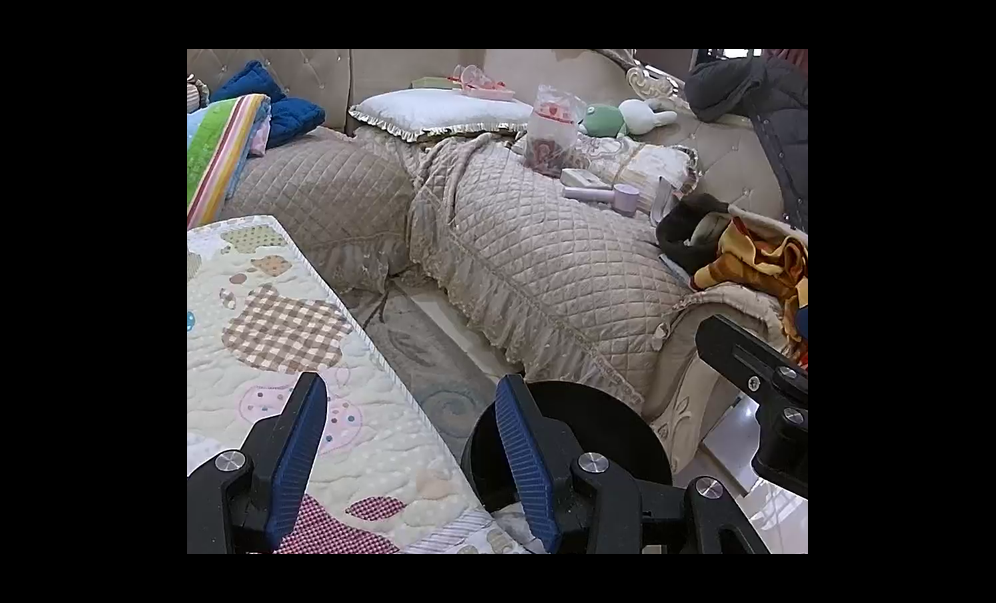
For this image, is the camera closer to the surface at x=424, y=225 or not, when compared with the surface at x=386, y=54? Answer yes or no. Yes.
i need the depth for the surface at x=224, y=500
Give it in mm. 57 millimetres.
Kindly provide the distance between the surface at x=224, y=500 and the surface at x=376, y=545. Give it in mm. 212 millimetres.
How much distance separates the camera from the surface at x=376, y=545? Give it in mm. 227 millimetres.
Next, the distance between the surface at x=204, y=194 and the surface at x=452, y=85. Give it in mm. 1186 millimetres.
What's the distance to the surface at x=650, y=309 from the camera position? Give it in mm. 771 millimetres.
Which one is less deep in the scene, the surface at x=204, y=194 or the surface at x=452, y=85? The surface at x=204, y=194.
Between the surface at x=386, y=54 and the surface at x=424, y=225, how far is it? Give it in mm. 941 millimetres.
